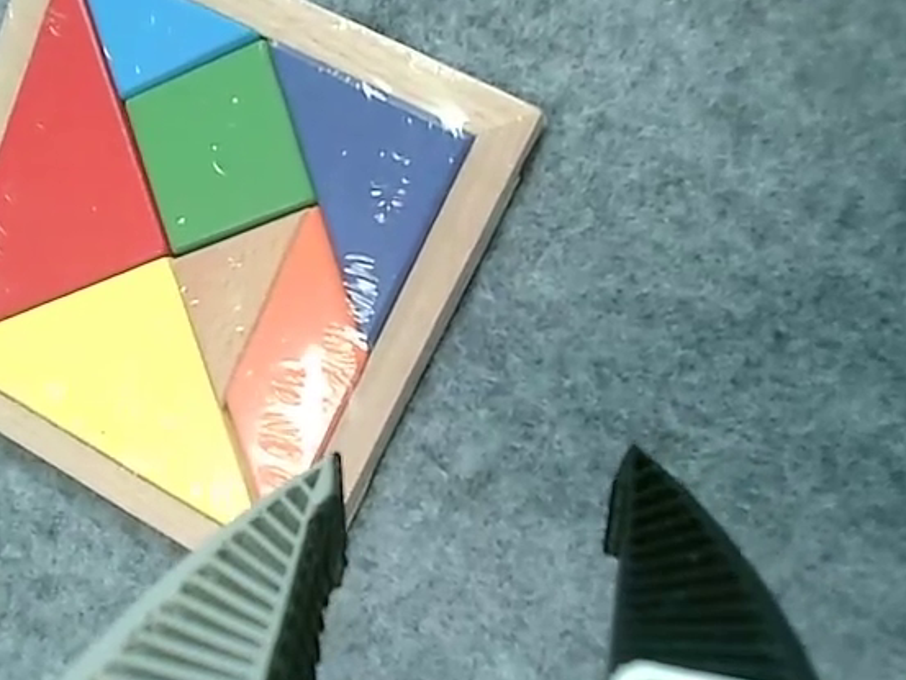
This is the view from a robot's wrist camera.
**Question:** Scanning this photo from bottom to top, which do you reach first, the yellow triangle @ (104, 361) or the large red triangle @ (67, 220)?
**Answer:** the yellow triangle

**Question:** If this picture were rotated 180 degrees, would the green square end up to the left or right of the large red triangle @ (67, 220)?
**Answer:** left

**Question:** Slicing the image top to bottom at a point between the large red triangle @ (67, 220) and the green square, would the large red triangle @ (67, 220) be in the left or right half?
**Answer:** left

